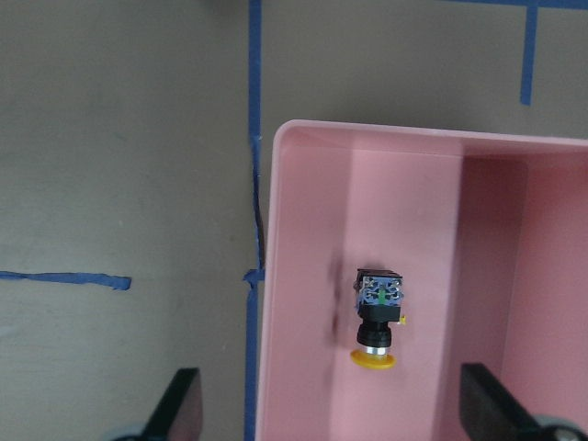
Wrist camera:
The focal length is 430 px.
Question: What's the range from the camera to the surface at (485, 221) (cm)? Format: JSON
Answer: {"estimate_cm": 37.6}

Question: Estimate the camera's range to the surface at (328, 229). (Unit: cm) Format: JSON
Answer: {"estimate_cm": 36.8}

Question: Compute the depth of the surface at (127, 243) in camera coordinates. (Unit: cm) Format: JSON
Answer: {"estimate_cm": 36.8}

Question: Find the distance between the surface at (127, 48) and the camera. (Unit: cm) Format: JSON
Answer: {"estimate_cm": 35.1}

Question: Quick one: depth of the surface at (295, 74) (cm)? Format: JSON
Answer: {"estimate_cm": 36.0}

